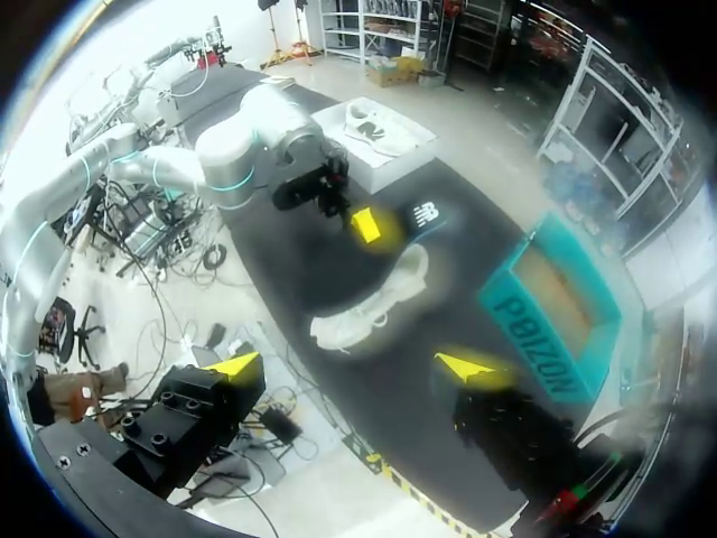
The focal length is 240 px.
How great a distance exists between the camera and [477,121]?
2.132 metres

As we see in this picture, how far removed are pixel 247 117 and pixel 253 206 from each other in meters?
0.355

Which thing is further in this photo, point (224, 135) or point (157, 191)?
point (157, 191)

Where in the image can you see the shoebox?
[555, 307]

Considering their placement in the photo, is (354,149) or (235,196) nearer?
(235,196)

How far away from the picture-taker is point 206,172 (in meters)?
0.329

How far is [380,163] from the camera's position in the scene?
2.290ft

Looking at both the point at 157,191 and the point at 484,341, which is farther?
the point at 157,191

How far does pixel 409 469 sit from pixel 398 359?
26.5 cm

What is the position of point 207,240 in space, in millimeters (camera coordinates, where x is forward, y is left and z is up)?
(1529, 1075, 233)

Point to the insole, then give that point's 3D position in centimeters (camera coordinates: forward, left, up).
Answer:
[420,215], at (31.3, -9.6, 7.7)

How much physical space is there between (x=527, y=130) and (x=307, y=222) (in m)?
3.473

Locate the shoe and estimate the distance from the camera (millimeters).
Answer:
(370, 303), 437 millimeters

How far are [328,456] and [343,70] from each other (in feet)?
15.191

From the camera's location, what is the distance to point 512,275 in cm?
37.2

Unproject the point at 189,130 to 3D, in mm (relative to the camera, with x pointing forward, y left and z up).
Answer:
(952, 940, 820)

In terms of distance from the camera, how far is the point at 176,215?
1.525m

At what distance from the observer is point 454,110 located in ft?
7.274

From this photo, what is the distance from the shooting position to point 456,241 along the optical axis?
580mm

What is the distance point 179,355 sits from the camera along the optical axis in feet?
3.869
